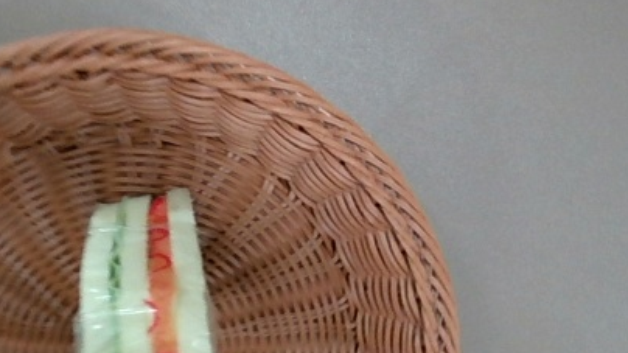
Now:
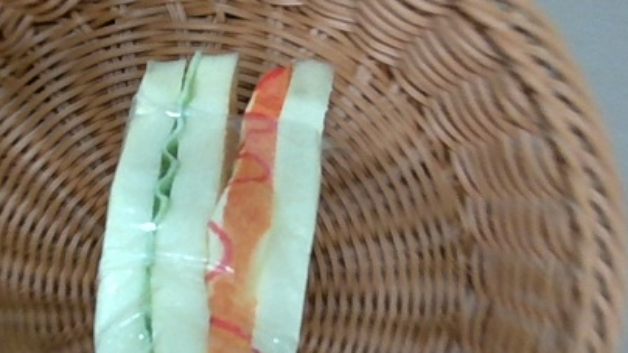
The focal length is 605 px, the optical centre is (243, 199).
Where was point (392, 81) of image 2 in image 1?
[290, 191]
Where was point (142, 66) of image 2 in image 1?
[98, 181]
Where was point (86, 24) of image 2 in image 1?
[54, 148]
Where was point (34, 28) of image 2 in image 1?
[13, 151]
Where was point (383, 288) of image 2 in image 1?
[289, 348]
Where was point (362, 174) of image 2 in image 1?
[269, 261]
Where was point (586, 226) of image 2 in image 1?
[426, 300]
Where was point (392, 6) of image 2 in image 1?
[283, 143]
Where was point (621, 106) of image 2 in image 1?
[459, 206]
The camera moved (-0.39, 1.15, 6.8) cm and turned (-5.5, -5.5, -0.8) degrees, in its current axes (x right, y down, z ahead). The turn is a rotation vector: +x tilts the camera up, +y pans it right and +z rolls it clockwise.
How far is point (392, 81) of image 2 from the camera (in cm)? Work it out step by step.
Match in image 1: (290, 191)
Lens distortion: small
Corrected for the turn = (290, 191) rotated by (5.5, 5.5, 0.8) degrees = (350, 133)
Disparity in y = 133 − 81 = 52 px
Pixels from centre = 133 − 199 = -66 px
Depth = (focal length × move down − pixels from centre × move ahead) ÷ disparity = (605 × 1.15 − (-66) × 6.8) ÷ 52 = (695.75 − (-448.8)) ÷ 52 = 1144.55 ÷ 52 = 22.0 cm
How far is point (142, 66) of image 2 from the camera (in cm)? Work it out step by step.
Match in image 1: (98, 181)
Lens distortion: small
Corrected for the turn = (98, 181) rotated by (5.5, 5.5, 0.8) degrees = (158, 122)
Disparity in y = 122 − 66 = 56 px
Pixels from centre = 122 − 199 = -77 px
Depth = (focal length × move down − pixels from centre × move ahead) ÷ disparity = (605 × 1.15 − (-77) × 6.8) ÷ 56 = (695.75 − (-523.6)) ÷ 56 = 1219.35 ÷ 56 = 21.8 cm
